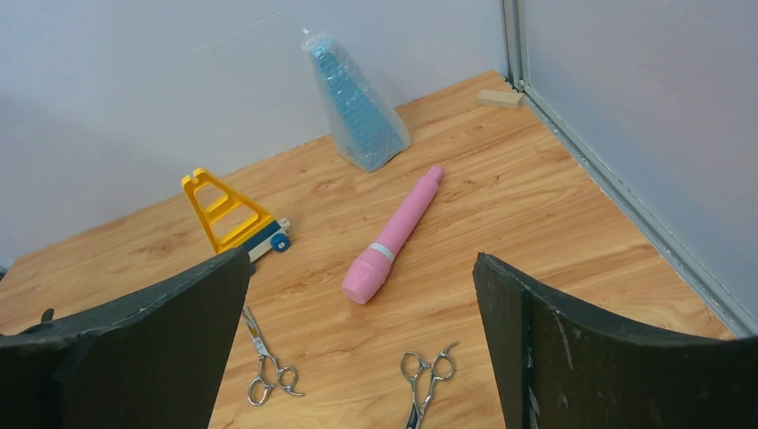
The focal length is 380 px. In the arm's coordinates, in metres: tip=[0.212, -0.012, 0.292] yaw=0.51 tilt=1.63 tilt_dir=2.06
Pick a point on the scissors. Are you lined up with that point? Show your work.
Scissors: pixel (264, 355)
Spot straight below the gripper: below the picture
Error right in the picture ~ -0.234 m
Error up in the picture ~ 0.104 m
Picture right, in the arm's axes = (cos(yaw), sin(yaw)) = (cos(0.51), sin(0.51)) = (0.873, 0.488)
Picture up, in the arm's axes = (-sin(yaw), cos(yaw)) = (-0.488, 0.873)
Move = error right * picture right + error up * picture up = -0.234 * (0.873, 0.488) + 0.104 * (-0.488, 0.873) = (-0.255, -0.023) m
Target = tip + move = (0.212, -0.012) + (-0.255, -0.023) = (-0.043, -0.035) m
Length of the move = sqrt((-0.255)**2 + (-0.023)**2) = 0.256 m
Lined up (within 0.02 m)? 0.256 >= 0.02, so no
